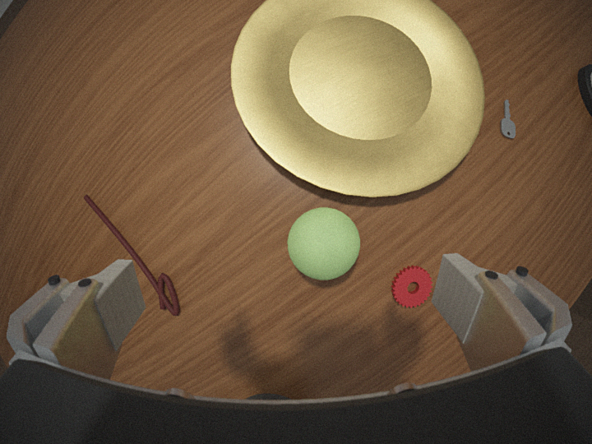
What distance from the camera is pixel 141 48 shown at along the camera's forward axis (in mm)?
246

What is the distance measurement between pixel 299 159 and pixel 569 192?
12.95 inches

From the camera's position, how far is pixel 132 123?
252 millimetres

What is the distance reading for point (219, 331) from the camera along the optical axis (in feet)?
0.844

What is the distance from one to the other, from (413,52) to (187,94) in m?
0.231

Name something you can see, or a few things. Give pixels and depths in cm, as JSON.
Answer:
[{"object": "gear", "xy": [405, 280], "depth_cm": 23.3}, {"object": "key", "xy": [507, 123], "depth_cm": 21.8}, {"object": "plate", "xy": [358, 91], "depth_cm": 23.0}, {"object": "ball", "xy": [323, 243], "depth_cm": 18.8}]

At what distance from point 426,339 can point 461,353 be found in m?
0.053

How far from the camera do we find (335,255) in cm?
18.8

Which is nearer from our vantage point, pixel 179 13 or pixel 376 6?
pixel 376 6

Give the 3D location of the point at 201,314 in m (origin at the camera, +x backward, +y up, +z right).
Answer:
(-0.258, -0.093, -0.095)

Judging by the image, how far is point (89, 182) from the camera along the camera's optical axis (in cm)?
26.0

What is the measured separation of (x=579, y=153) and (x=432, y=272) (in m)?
0.270

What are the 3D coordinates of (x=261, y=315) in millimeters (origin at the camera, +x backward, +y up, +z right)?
(-253, -89, -33)

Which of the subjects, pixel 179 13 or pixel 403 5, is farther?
pixel 179 13

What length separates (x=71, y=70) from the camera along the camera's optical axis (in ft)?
0.840

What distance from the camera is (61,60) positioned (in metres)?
0.257

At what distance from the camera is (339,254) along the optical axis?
0.189m
